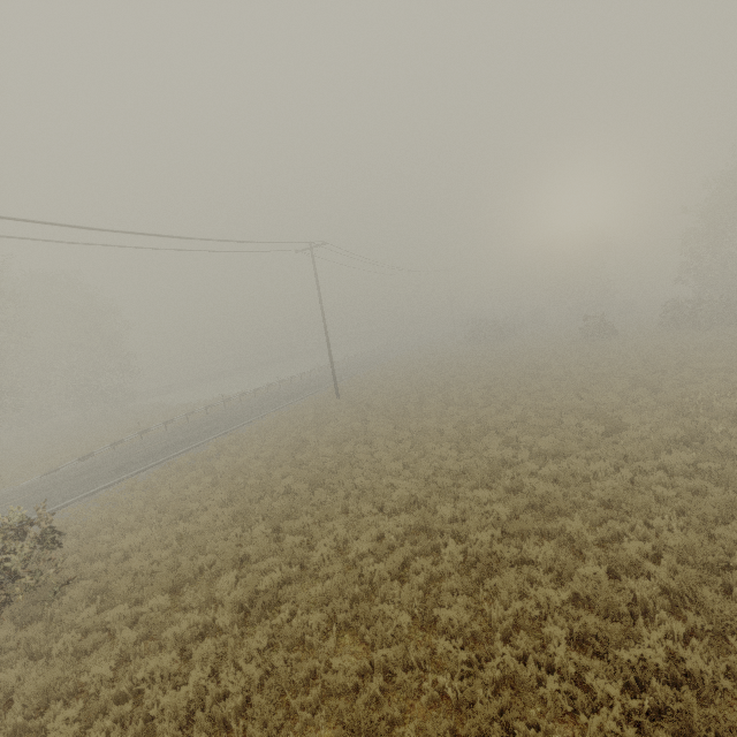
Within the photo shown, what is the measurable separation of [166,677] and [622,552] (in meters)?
8.98

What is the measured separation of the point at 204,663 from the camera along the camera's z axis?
6879 millimetres

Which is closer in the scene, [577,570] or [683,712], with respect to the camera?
[683,712]

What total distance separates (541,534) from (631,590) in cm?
240

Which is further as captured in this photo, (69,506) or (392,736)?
(69,506)

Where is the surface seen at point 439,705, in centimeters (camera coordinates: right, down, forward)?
(111, 527, 577)

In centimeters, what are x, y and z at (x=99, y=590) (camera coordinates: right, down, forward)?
(-728, 600, 998)

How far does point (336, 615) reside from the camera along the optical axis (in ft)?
24.2

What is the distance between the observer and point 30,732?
6527 millimetres

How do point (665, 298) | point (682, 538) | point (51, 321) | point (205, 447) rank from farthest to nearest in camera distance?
point (665, 298) → point (51, 321) → point (205, 447) → point (682, 538)

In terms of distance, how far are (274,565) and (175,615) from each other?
2.31 m

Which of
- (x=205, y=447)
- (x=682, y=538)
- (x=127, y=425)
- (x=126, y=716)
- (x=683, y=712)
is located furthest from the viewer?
(x=127, y=425)

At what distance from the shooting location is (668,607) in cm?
661

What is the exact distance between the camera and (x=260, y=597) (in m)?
8.50

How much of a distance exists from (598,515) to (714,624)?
3.39 meters

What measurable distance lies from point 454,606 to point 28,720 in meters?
7.96

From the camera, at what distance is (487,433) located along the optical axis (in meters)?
16.3

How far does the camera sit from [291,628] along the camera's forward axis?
7.25 metres

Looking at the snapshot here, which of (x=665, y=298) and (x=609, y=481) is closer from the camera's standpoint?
(x=609, y=481)

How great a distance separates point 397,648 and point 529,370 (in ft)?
76.1
